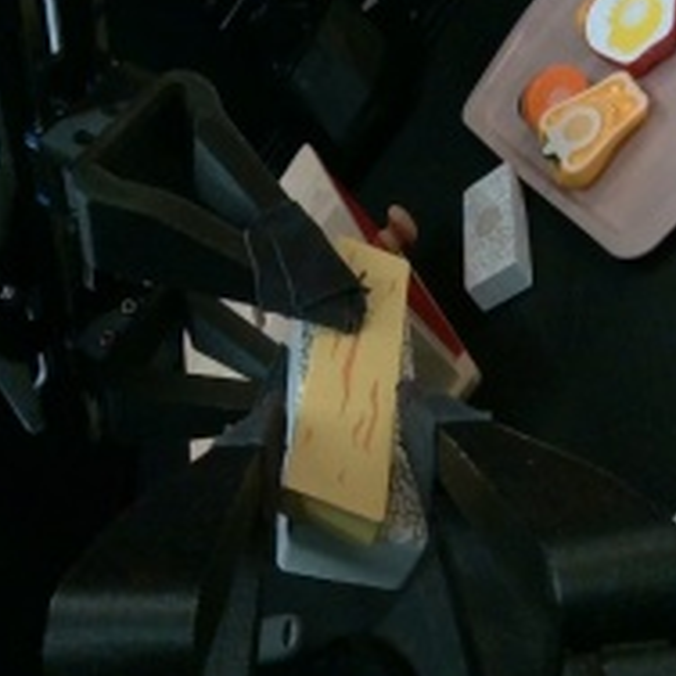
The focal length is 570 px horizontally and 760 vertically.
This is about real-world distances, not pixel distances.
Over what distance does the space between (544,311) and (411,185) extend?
194 millimetres

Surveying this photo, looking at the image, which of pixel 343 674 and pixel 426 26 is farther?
pixel 426 26

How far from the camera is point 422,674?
310 millimetres

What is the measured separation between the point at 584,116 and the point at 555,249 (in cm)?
6.5

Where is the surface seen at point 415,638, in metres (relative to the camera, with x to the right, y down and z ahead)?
(0.044, 0.129, 0.323)

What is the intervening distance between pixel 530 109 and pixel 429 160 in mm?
128

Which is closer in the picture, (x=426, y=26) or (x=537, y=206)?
(x=537, y=206)

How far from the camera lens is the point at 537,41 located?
0.453 metres

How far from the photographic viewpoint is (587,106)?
35.6 centimetres

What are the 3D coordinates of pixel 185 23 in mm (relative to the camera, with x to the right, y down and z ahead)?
(-189, -293, 688)

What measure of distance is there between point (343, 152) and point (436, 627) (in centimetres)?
38.7

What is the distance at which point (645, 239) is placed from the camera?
0.304 meters

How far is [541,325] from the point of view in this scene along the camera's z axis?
1.141 feet

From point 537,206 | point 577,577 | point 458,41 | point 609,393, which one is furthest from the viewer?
point 458,41

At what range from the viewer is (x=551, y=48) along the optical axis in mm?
438

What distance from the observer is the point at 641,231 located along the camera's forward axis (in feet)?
1.019

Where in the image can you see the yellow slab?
(350, 408)

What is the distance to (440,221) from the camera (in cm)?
46.1
